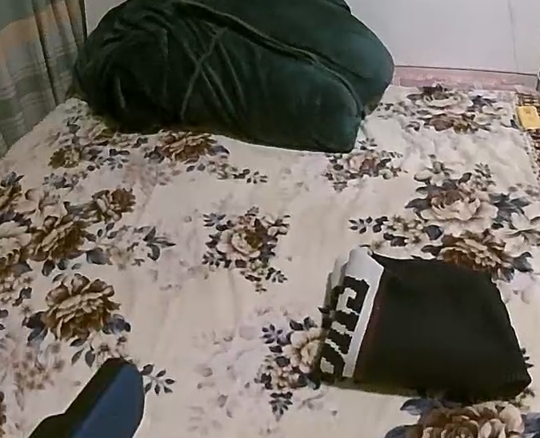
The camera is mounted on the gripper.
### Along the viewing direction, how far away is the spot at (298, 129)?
1239 mm.

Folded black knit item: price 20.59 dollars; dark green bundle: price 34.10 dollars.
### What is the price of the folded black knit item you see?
20.59 dollars

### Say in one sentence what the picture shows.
A folded black knit item and a large dark green fabric bundle lie on a bed with a floral cover.

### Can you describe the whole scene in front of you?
A bed is covered with a cream spread patterned with brown and blue flowers. A bulky dark green bundle of soft fabric lies at the far side, and a folded black knit item with a white patterned band rests nearer on the right. A striped curtain hangs at the upper left, and a dark blue and black object pokes in at the lower left.

